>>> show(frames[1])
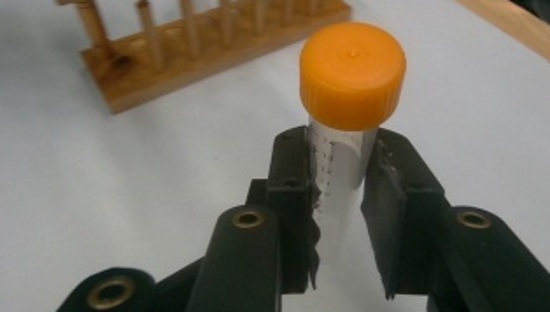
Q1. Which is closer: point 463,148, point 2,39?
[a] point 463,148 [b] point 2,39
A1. [a] point 463,148

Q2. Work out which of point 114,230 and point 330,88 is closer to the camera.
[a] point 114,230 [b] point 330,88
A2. [b] point 330,88

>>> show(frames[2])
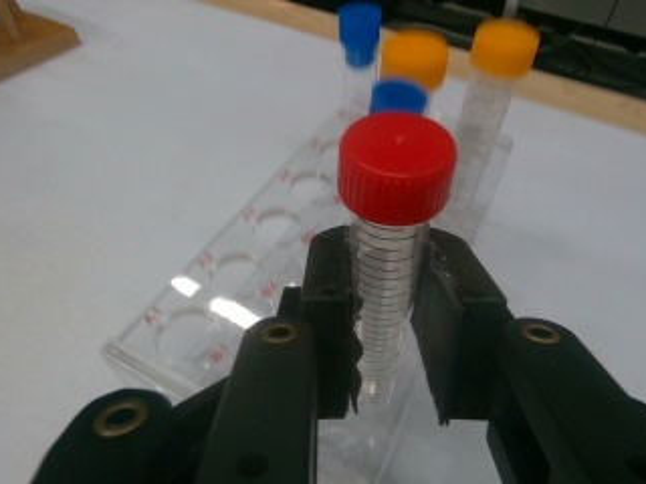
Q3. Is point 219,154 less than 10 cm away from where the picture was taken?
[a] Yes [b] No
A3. [b] No

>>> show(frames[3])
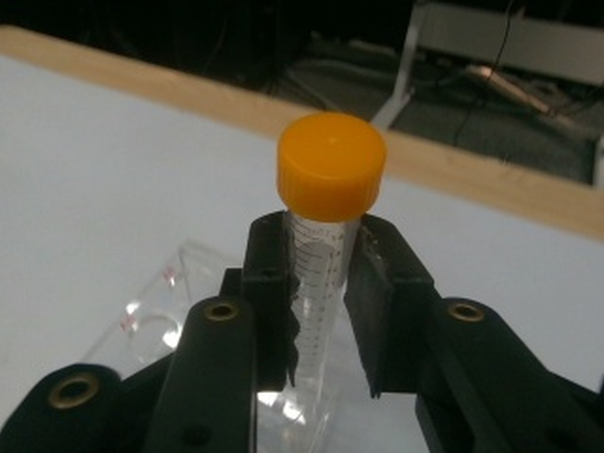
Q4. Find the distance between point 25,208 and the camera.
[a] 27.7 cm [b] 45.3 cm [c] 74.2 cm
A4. [a] 27.7 cm

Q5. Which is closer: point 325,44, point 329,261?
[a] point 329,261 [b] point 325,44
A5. [a] point 329,261

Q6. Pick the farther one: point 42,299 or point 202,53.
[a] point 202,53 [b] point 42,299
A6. [a] point 202,53

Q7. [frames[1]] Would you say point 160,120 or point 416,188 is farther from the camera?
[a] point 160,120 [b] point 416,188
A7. [a] point 160,120

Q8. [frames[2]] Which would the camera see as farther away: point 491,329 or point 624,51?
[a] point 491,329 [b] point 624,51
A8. [b] point 624,51

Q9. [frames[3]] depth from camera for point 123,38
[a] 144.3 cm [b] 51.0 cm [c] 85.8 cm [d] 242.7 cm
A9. [a] 144.3 cm

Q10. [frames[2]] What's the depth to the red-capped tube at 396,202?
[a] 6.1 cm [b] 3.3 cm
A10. [a] 6.1 cm

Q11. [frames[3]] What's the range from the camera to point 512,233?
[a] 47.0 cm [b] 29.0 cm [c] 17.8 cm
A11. [b] 29.0 cm

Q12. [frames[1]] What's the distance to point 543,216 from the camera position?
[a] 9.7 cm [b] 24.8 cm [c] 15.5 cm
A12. [b] 24.8 cm

